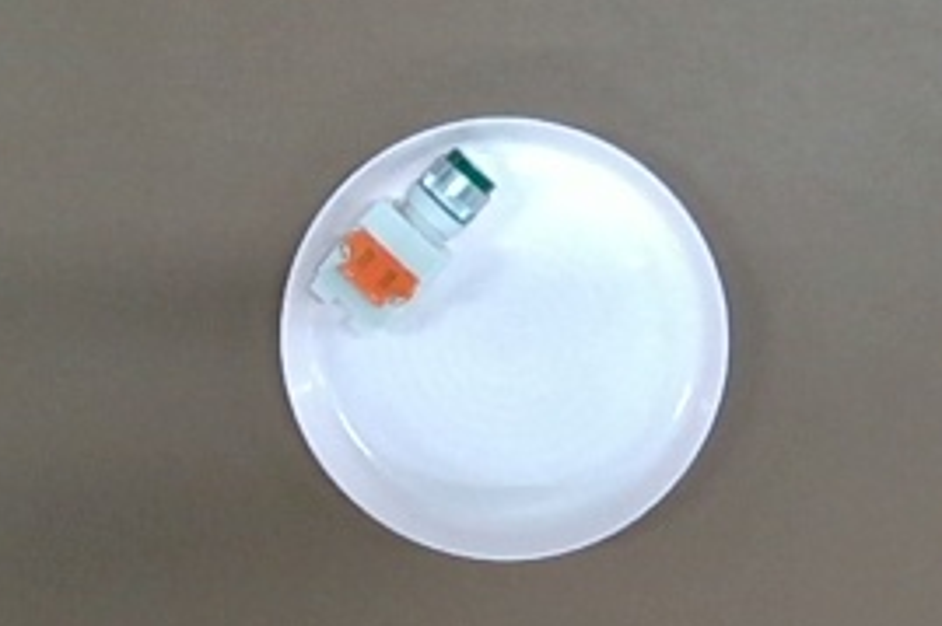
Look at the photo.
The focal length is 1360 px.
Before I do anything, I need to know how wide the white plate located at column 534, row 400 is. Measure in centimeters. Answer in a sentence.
To fit around the white plate located at column 534, row 400, the fingers should spread 18.4 cm.
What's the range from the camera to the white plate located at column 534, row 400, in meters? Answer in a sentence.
Relative to the camera, the white plate located at column 534, row 400 sits at a depth of 0.577 m.
